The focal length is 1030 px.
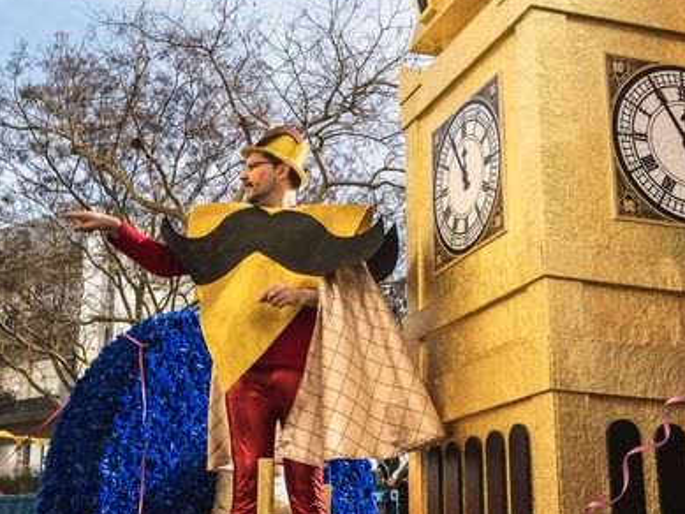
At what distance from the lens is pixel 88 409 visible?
177 inches

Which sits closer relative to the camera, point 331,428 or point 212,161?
point 331,428

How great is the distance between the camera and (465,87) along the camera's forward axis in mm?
4374

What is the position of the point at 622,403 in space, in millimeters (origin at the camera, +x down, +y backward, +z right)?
(485, -3466, 921)

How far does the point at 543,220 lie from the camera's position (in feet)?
11.8

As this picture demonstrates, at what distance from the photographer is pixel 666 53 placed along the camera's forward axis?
13.1 ft

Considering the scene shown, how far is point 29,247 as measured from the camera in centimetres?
1513

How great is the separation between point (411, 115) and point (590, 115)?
1.14 metres

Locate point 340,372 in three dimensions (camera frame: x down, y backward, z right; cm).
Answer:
(42, -371, -1)

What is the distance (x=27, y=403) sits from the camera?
31.3m

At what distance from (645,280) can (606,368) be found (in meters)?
0.37

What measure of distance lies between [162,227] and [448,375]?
1258mm

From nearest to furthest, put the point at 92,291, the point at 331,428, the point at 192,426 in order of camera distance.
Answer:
the point at 331,428
the point at 192,426
the point at 92,291

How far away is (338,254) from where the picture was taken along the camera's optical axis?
12.6 feet

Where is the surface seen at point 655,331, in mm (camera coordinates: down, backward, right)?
(255, -3590, 1066)

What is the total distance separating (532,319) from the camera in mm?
3560

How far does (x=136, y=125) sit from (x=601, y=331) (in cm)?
1085

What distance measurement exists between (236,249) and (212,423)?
2.33 feet

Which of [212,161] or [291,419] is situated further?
[212,161]

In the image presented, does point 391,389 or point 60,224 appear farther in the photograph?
point 60,224

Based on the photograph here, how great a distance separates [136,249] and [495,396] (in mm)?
1485

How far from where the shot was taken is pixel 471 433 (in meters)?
3.90

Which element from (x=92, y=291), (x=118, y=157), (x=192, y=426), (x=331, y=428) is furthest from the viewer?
(x=92, y=291)
